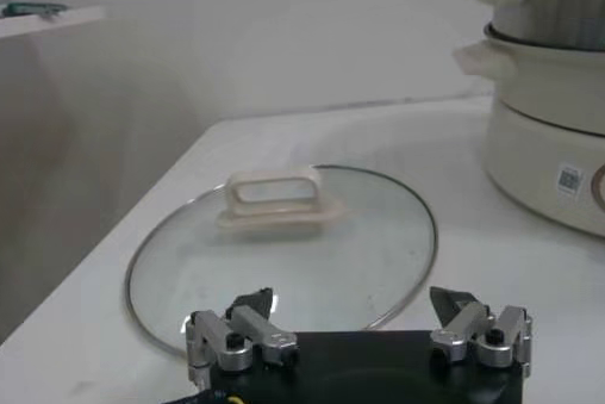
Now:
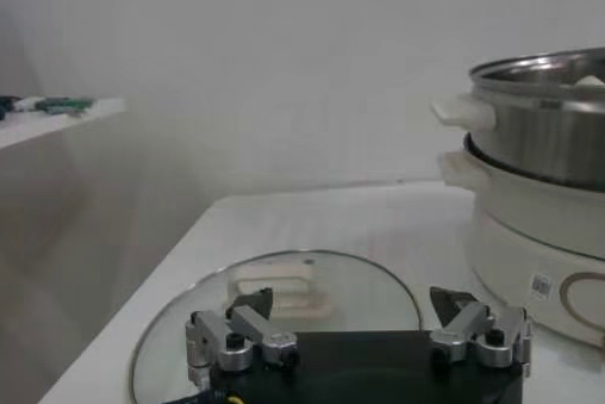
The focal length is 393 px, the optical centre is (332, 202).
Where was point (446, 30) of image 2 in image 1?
out of view
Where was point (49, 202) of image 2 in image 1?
[38, 132]
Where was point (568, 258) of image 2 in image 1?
[604, 144]
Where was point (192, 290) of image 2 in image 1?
[191, 203]
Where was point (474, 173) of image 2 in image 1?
[496, 58]
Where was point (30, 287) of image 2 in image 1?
[30, 223]
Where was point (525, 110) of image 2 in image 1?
out of view
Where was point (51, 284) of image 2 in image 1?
[51, 219]
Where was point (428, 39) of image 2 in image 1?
out of view
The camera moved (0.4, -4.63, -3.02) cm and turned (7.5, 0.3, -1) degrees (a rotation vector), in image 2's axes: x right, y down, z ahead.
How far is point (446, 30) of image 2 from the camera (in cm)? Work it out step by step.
Same point in image 1: out of view, so can't triangulate
Depth ≈ 61.8 cm
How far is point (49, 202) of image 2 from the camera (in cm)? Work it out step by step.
Same point in image 1: (38, 132)
Lens distortion: small
With the camera's turn undone = (38, 132) rotated by (-7.5, -0.3, 1) degrees = (40, 179)
Parallax in y = 179 - 202 = -23 px
Pixels from centre = 179 - 202 = -23 px
Depth = (focal length · move down - pixels from centre · move ahead) / parallax = (393 · (-4.63) - (-23) · (-3.02)) / (-23) = (-1819.59 - 69.46) / (-23) = -1889.05 / (-23) = 82.1 cm
